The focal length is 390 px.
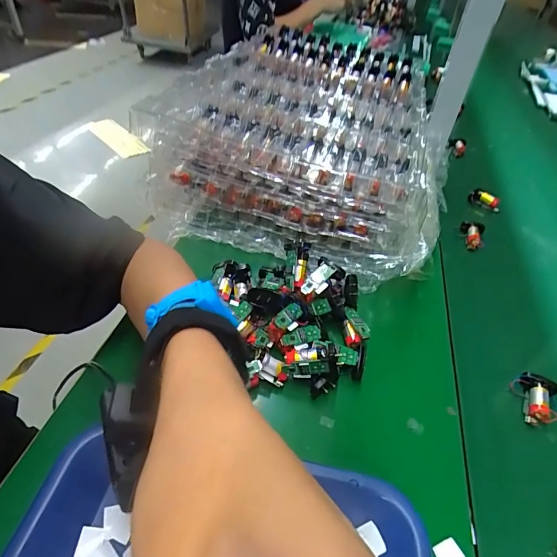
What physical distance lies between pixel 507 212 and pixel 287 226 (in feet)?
1.386

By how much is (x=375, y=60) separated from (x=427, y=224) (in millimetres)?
421

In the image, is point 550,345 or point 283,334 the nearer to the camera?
point 283,334

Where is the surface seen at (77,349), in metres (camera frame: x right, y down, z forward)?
(-0.259, 0.091, 0.500)

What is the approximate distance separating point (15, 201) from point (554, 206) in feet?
2.701

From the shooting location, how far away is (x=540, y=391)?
376 millimetres

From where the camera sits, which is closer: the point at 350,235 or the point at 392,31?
the point at 350,235

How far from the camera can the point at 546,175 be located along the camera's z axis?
2.495ft

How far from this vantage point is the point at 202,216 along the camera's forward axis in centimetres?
49.7

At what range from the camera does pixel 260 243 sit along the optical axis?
0.488 m

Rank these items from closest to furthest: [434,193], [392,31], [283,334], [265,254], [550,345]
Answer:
[283,334] < [265,254] < [434,193] < [550,345] < [392,31]

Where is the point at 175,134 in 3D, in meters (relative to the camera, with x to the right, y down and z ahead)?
(-0.112, -0.155, 0.419)

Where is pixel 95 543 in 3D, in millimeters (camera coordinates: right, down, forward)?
(-120, 174, 254)

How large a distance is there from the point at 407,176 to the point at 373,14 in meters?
1.348

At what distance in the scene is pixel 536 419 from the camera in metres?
0.367

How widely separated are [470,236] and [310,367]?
1.194ft

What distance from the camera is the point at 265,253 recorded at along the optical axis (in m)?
0.490

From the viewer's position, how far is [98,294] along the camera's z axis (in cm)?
30.5

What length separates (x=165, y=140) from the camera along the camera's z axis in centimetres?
42.9

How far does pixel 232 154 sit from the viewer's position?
1.388 feet

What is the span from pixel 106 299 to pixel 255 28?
3.658ft

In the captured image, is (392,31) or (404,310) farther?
(392,31)

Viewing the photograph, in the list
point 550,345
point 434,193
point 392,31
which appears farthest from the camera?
point 392,31
